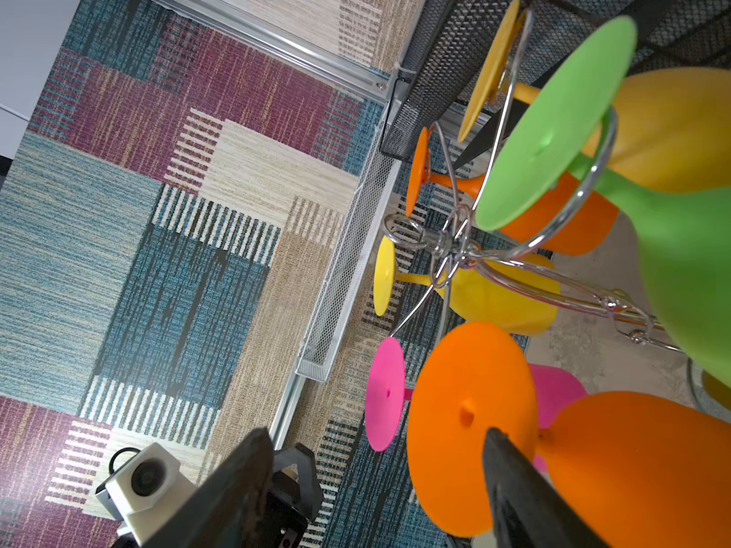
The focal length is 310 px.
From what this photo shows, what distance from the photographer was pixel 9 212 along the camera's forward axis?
516mm

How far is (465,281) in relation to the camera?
291 mm

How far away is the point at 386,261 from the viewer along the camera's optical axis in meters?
0.300

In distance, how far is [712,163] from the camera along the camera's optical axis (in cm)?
13.9

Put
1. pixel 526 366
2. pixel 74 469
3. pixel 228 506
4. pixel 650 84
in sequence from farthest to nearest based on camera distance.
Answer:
pixel 74 469 > pixel 650 84 > pixel 526 366 > pixel 228 506

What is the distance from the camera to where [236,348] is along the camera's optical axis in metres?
0.571

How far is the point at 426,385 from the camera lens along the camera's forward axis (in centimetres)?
15.5

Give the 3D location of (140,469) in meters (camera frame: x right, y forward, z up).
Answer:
(-0.159, 0.225, -0.130)

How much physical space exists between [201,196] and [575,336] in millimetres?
666

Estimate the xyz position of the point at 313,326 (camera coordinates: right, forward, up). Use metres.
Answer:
(-0.091, 0.545, -0.085)

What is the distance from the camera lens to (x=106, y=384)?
540 millimetres

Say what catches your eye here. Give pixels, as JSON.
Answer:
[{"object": "green glass", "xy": [724, 284]}]

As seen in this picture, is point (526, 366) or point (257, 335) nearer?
point (526, 366)

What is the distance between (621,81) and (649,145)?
4.13 inches

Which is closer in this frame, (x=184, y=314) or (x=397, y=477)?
(x=184, y=314)

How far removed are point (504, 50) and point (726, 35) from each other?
12.32 inches

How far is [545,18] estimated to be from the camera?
0.369m

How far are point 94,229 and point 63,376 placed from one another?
0.762 feet
